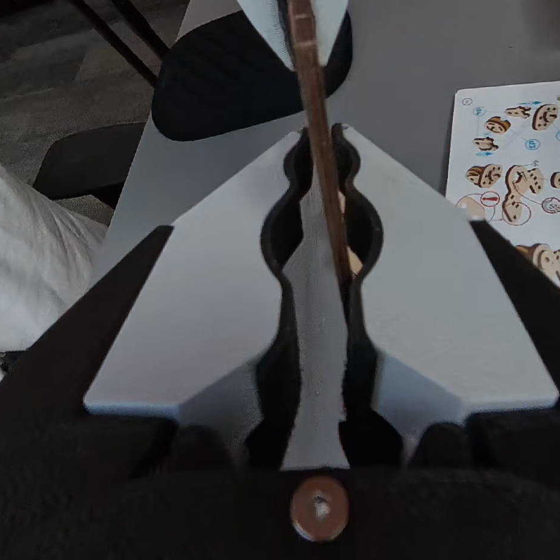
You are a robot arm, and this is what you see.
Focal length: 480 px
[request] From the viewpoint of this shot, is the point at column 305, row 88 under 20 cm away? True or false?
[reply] True.
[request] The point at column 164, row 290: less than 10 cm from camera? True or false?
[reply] True.
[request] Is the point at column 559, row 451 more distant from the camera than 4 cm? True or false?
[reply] True.
